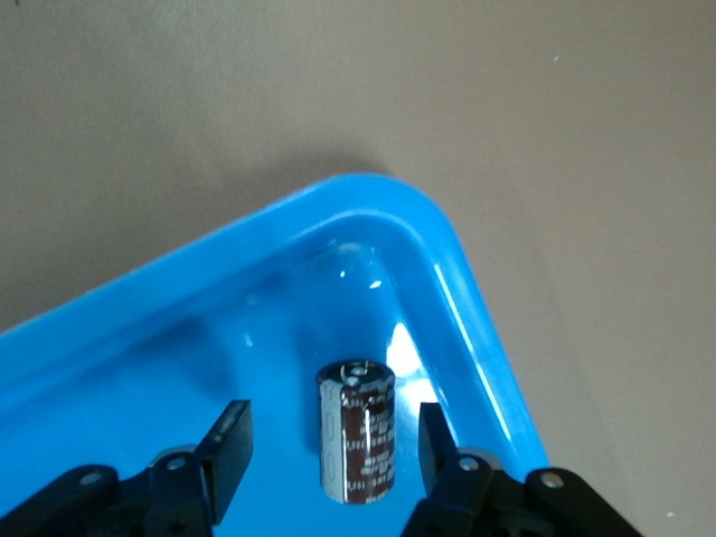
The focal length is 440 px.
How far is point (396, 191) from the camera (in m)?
0.138
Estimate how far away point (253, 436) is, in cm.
17.4
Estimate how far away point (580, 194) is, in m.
0.185
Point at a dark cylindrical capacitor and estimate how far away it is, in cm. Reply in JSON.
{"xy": [356, 388], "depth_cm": 15.2}
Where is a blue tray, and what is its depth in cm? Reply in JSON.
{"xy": [351, 269], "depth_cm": 17.0}
